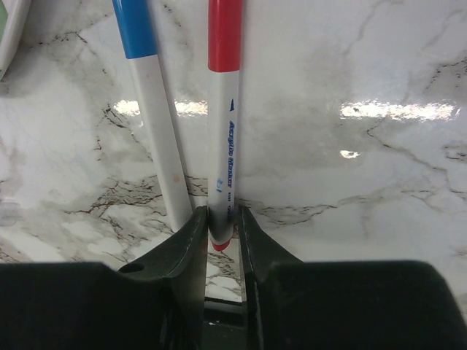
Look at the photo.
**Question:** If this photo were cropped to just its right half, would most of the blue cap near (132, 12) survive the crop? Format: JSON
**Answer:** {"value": "no"}

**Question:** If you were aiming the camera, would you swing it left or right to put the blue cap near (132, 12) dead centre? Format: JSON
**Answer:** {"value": "left"}

